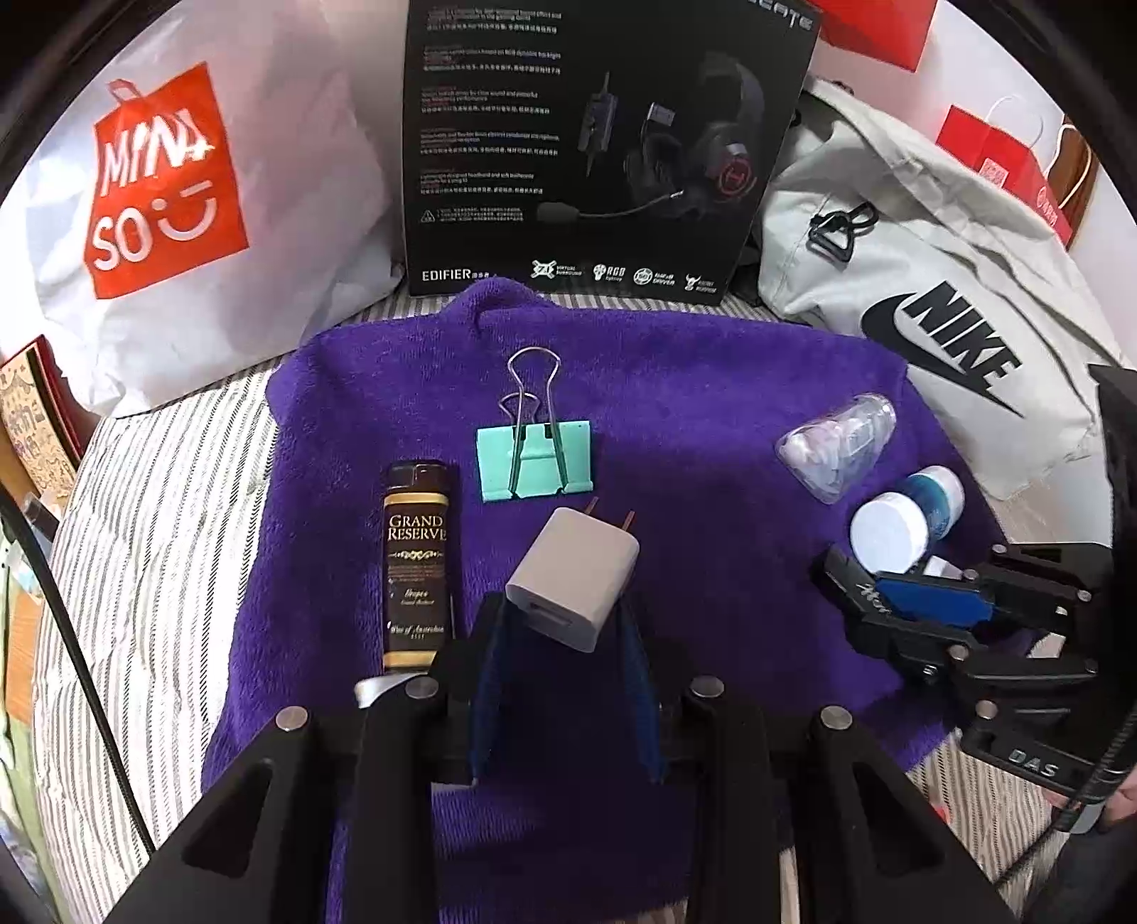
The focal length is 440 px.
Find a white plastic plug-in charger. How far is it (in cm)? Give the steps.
Pixel: (570, 578)
Edge pixels: (525, 553), (616, 598)
Apparent size = √((616 − 525)² + (598 − 553)²) = 102 px
Real size ≈ 2.5 cm
Depth = focal length × real size / apparent size = 440 × 2.5 / 102 = 10.8 cm
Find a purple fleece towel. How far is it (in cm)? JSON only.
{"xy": [566, 832], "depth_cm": 9.9}
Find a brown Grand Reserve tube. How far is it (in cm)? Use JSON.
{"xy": [416, 502], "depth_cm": 14.2}
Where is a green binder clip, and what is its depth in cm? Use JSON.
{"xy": [523, 460], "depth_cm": 15.3}
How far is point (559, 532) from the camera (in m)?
0.111
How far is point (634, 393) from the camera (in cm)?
19.4
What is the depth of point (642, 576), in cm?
14.8
